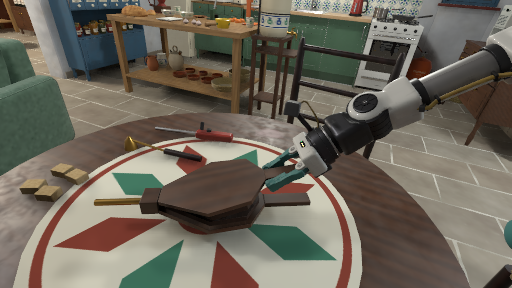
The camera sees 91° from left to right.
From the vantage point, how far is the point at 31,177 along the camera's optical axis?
55.9 centimetres

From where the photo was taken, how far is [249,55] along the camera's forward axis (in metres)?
4.136

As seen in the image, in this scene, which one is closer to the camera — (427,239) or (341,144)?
(341,144)

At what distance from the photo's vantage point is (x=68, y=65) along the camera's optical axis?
3.211m

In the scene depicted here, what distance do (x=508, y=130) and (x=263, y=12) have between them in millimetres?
2857

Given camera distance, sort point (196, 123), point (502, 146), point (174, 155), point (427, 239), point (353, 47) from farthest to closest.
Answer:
point (353, 47), point (502, 146), point (196, 123), point (174, 155), point (427, 239)

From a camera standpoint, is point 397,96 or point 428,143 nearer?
point 397,96

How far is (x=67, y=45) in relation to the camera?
9.950 ft

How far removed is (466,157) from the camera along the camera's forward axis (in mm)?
2251

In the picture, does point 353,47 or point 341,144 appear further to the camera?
point 353,47

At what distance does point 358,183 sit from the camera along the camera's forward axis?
0.620m

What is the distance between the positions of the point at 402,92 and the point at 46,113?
189.1 cm

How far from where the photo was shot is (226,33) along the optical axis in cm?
216.0

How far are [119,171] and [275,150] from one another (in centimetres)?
39.9

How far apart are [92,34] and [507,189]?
443.6 centimetres

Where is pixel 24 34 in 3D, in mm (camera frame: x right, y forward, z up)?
(-4810, 5276, 2275)

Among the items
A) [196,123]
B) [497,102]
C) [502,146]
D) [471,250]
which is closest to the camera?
[196,123]

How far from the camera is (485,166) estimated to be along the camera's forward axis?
2.146 metres

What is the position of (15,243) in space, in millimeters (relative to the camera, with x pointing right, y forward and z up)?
(-400, 422, -165)

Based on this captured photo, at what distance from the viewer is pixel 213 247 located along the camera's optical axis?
1.447 ft

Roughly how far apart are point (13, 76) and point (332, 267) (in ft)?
6.380

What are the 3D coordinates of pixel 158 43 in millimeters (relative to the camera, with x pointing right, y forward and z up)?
(-1730, 4506, 1783)

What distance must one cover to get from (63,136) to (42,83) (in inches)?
14.13
